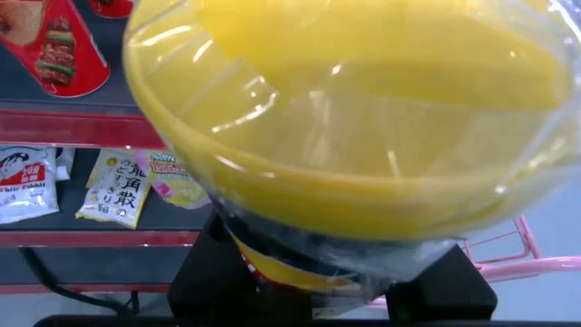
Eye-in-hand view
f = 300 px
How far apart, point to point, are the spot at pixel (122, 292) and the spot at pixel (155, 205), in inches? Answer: 21.5 in
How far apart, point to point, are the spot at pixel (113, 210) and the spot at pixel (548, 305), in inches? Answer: 62.4 in
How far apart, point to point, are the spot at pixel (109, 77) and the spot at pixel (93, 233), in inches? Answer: 19.0 in
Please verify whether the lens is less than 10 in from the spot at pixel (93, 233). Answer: no
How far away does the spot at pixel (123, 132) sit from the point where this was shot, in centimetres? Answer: 32.4 cm
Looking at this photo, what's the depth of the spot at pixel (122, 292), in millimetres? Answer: 1030 mm
